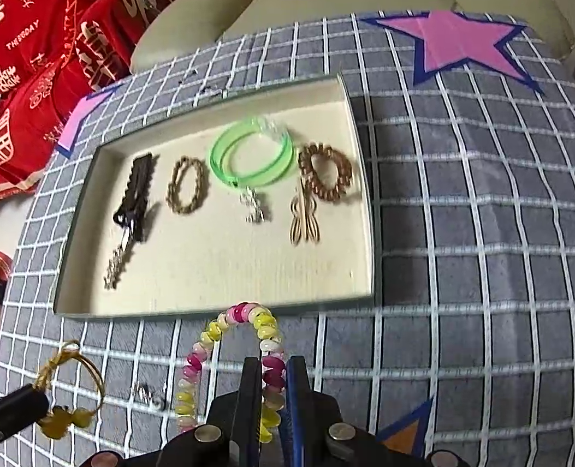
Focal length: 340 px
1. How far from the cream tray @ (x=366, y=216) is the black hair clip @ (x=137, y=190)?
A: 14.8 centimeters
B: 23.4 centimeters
B
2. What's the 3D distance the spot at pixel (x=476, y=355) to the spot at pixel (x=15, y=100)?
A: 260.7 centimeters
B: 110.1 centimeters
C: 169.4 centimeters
C
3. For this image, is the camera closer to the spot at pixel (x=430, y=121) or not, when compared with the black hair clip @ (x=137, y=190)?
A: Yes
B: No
A
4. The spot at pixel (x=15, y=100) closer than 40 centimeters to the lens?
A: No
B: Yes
A
